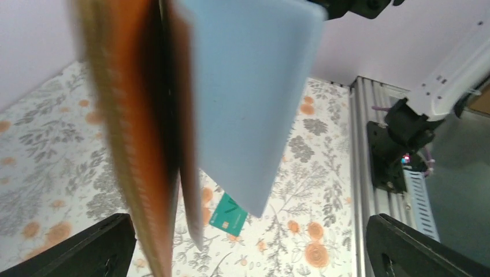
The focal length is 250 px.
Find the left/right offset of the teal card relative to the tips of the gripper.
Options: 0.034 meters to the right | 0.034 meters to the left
0.034 meters to the left
